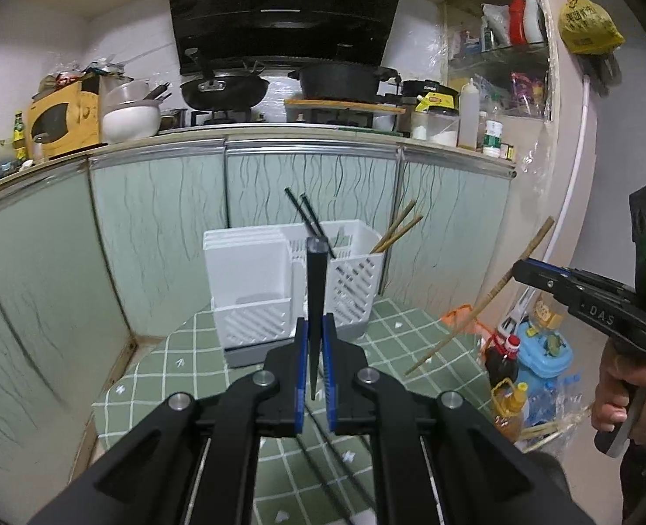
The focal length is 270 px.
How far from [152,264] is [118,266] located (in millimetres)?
142

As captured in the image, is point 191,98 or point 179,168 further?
point 191,98

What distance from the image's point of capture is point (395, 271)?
0.796m

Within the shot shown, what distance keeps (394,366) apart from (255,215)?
1.639ft

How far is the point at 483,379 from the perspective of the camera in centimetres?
35.8

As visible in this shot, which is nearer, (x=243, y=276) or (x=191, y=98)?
(x=243, y=276)

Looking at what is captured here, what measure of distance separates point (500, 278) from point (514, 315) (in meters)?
0.147

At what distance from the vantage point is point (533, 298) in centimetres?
72.9

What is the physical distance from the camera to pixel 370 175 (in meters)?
0.667

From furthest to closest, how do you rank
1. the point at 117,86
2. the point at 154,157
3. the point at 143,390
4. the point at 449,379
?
1. the point at 117,86
2. the point at 154,157
3. the point at 449,379
4. the point at 143,390

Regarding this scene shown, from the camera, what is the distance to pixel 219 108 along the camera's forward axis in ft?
2.440

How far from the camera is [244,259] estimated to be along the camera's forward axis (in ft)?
1.055

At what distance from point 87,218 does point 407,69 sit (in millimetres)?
1429

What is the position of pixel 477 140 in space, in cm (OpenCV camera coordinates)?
(52.8, -40.8, 73.3)

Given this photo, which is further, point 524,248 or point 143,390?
point 524,248

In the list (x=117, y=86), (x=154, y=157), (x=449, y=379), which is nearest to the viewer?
(x=449, y=379)

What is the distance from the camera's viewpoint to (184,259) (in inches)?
27.80

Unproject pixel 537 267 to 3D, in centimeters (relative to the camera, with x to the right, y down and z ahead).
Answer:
(17.4, 0.4, 16.6)

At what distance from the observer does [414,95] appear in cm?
85.8

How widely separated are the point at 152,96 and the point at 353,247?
671 millimetres

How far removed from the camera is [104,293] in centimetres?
66.1

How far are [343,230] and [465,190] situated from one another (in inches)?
20.03

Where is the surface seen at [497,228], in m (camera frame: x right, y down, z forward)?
(0.605, -0.116, 0.782)
